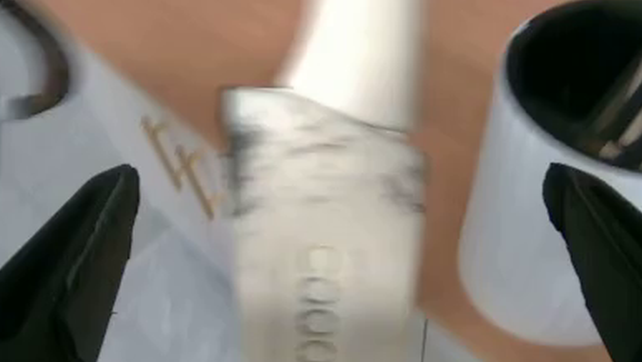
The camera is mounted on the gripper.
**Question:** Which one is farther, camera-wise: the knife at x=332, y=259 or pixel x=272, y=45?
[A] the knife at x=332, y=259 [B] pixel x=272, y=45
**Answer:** [B] pixel x=272, y=45

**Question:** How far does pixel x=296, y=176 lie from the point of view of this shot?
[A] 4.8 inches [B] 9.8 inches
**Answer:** [A] 4.8 inches

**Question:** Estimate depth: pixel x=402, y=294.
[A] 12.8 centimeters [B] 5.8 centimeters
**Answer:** [A] 12.8 centimeters

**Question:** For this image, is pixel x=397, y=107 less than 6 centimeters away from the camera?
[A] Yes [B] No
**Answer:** [B] No

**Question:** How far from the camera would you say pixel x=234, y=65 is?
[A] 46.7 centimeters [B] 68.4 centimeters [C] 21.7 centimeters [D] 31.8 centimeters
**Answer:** [B] 68.4 centimeters

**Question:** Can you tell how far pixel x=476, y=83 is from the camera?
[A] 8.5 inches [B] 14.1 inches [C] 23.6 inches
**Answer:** [C] 23.6 inches

